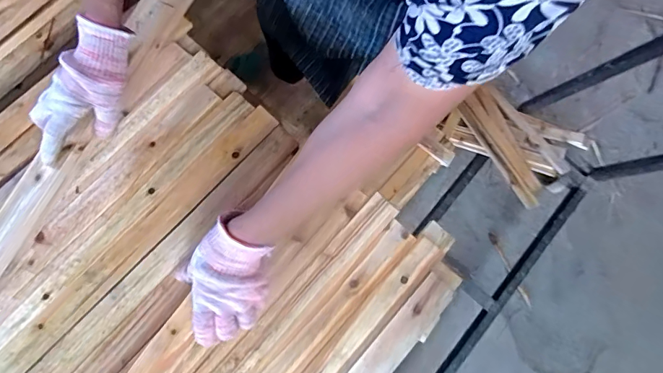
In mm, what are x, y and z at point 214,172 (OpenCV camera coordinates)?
(-165, -20, 577)

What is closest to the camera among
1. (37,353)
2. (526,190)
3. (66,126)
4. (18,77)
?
(66,126)

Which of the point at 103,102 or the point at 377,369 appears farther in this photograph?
the point at 377,369

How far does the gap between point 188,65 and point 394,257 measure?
0.409 m

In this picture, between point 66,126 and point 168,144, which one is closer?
point 66,126

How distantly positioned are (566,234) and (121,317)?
2.074 metres

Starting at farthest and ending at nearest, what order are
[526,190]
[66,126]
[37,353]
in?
[526,190] → [37,353] → [66,126]

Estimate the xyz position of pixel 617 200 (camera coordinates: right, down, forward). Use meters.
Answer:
(1.327, 0.058, 2.099)

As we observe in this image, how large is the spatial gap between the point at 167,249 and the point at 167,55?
288mm

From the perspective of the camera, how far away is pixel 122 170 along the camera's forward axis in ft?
1.839

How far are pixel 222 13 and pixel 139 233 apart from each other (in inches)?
41.26

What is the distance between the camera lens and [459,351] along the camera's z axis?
1.693 metres

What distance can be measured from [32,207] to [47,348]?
0.615ft

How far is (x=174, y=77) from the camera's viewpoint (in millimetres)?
593

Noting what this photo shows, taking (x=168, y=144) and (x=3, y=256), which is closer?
(x=3, y=256)

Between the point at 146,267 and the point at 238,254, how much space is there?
6.60 inches

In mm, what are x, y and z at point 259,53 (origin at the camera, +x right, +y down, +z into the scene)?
(-241, -440, 1349)

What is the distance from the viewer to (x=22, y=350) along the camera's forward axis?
510 millimetres

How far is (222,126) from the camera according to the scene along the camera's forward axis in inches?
23.24

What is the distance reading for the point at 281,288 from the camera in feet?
1.843

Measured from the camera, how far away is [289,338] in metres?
0.553

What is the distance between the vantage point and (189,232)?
55.8 centimetres

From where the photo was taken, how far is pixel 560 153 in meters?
1.735
